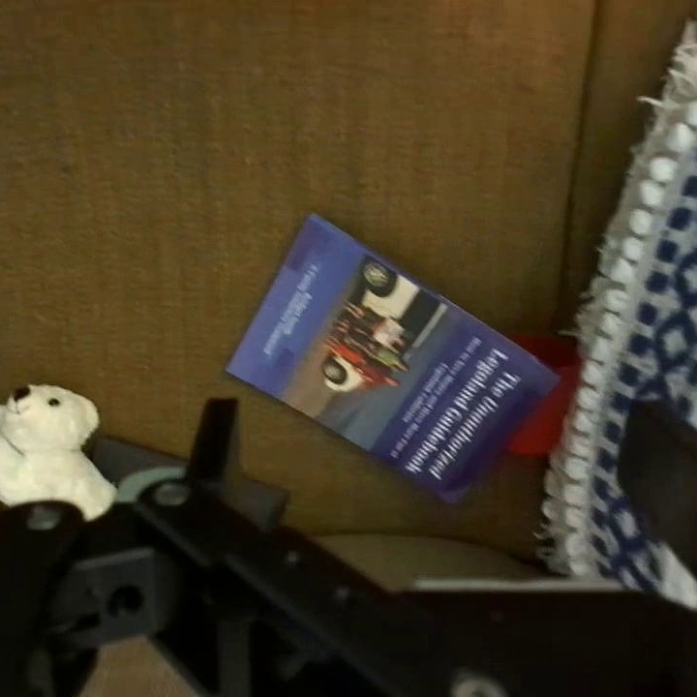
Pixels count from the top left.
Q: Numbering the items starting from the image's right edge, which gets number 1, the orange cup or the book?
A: The orange cup.
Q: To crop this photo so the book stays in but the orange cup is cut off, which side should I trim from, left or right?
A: Right.
